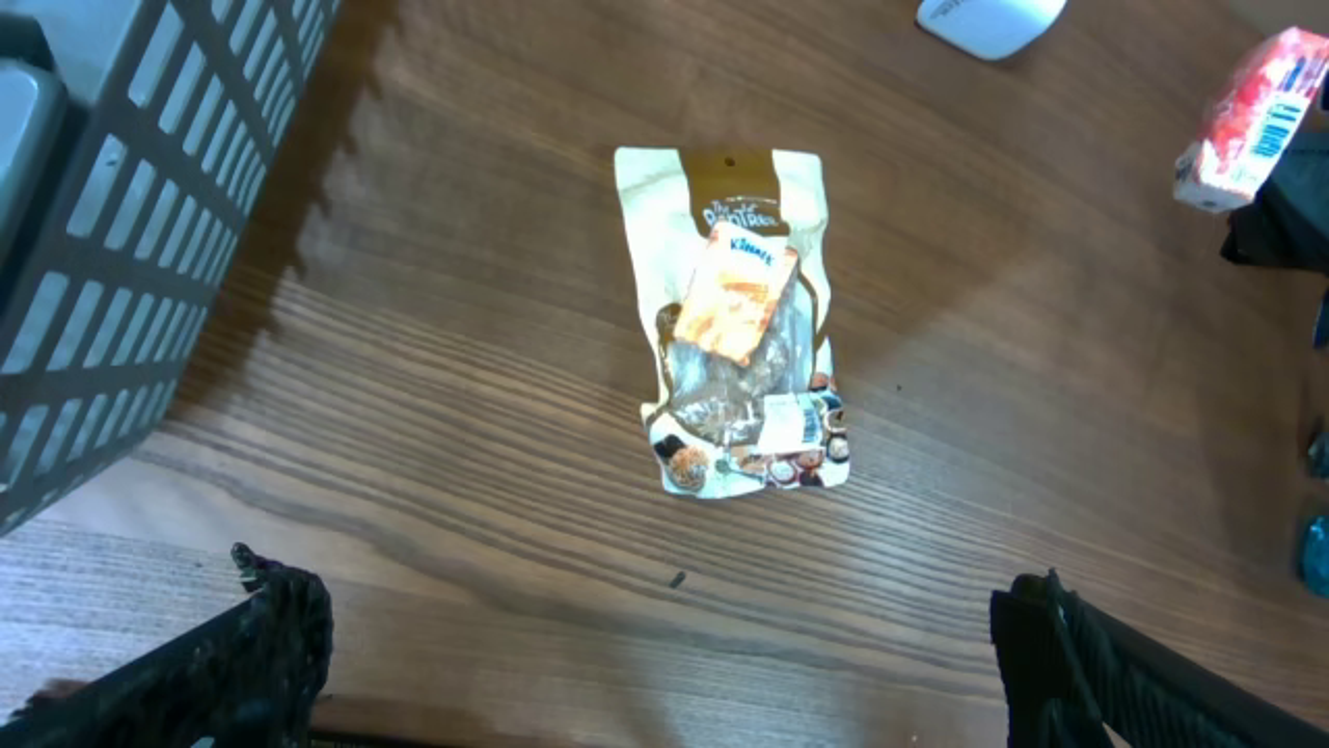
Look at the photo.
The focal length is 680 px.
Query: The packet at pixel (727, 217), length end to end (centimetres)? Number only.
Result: 22
